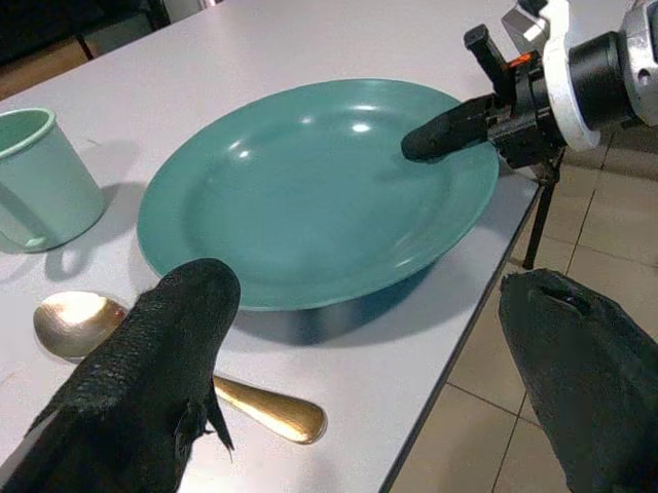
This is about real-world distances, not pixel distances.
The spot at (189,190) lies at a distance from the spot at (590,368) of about 280 mm.
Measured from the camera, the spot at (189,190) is 300 mm away.
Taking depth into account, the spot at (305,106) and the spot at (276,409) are 245 mm apart.
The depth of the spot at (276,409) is 192 mm.
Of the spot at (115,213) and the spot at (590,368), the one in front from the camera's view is the spot at (590,368).
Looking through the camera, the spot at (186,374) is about 72 mm away.
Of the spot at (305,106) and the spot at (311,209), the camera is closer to the spot at (311,209).
